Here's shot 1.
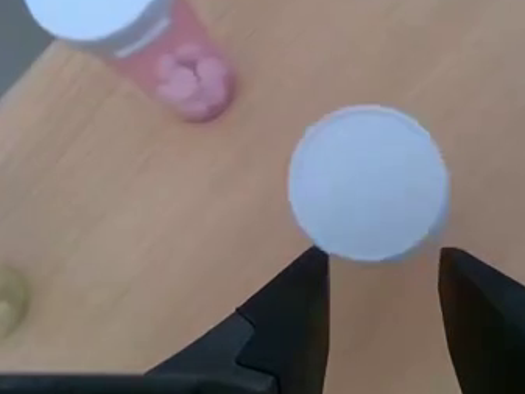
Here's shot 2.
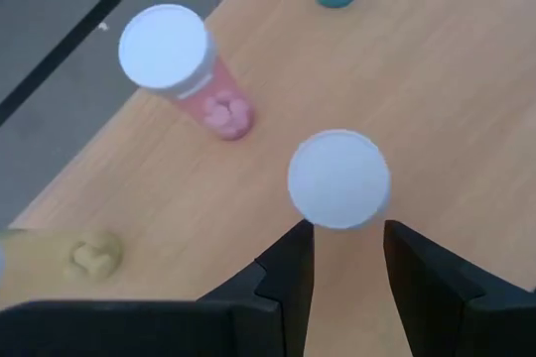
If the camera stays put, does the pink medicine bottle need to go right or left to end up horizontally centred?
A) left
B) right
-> B)
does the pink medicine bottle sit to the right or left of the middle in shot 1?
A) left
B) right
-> A)
